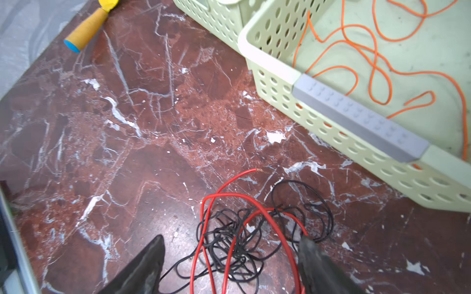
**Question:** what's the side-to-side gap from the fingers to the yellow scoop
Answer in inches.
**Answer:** Left: 10.9 inches.

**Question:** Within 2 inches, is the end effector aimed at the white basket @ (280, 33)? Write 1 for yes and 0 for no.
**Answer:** 0

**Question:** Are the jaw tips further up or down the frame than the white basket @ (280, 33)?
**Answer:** Down.

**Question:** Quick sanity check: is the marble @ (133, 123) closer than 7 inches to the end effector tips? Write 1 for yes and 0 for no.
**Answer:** 0

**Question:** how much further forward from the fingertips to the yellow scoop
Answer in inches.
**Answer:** 12.3 inches.

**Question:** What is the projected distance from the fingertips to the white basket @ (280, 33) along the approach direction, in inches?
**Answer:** 5.7 inches.

